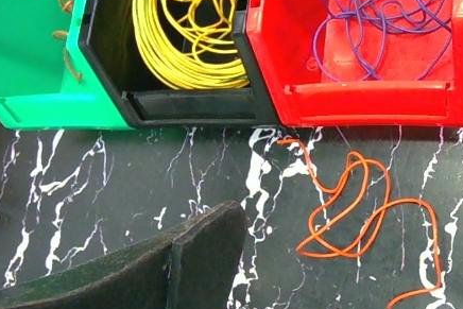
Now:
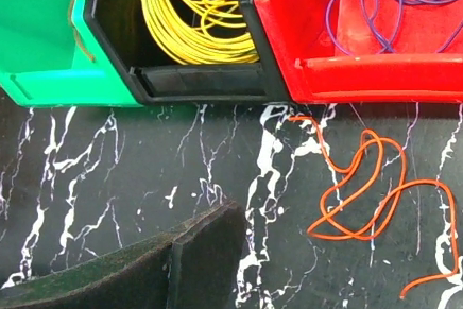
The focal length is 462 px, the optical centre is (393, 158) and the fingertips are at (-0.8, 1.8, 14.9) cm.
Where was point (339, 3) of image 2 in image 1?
[325, 31]
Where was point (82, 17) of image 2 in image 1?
[77, 44]
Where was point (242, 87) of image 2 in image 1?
[233, 111]
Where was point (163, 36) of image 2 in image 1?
[154, 62]
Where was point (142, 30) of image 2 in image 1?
[134, 56]
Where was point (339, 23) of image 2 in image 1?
[325, 50]
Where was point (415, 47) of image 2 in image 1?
[398, 73]
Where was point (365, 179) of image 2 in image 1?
[351, 199]
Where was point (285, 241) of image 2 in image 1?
[273, 260]
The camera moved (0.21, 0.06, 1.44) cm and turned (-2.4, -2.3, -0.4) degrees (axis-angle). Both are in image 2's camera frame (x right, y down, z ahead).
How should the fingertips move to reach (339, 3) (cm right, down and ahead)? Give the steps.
Same point in image 1: (325, 31)
Lens distortion: small
Without the rotation = (325, 31) rotated by (2.4, 2.3, 0.4) degrees = (344, 10)
Disparity in y = 10 - 3 = 7 px, too small to triangulate
Depth ≈ 30.3 cm
Right of the camera = (x - centre x) * depth / focal length = (339 - 393) * 30.3 / 462 = -3.5 cm
Down from the camera = (y - centre y) * depth / focal length = (3 - 158) * 30.3 / 462 = -10.2 cm
From the fingertips = (right, down, depth) - fingertips = (-3.5, -10.2, 30.3) - (-0.8, 1.8, 14.9) = (-2.7, -12.0, 15.4) cm
Between the fingers? no
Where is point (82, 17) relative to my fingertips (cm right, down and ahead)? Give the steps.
Same point in image 1: (77, 44)
Lens distortion: small
Without the rotation = (77, 44) rotated by (2.4, 2.3, 0.4) degrees = (101, 24)
Disparity in x = 101 - 82 = 19 px
Pixels from centre = 101 - 393 = -292 px
Depth = (focal length * move right - pixels from centre * move ahead) / disparity = (462 * 0.21 - (-292) * 1.44) / 19 = (97.02 - (-420.48)) / 19 = 517.5 / 19 = 27.2 cm
Right of the camera ≈ -18.6 cm
Down from the camera ≈ -8.4 cm
From the fingertips = (right, down, depth) - fingertips = (-18.6, -8.4, 27.2) - (-0.8, 1.8, 14.9) = (-17.8, -10.2, 12.3) cm
Between the fingers? no
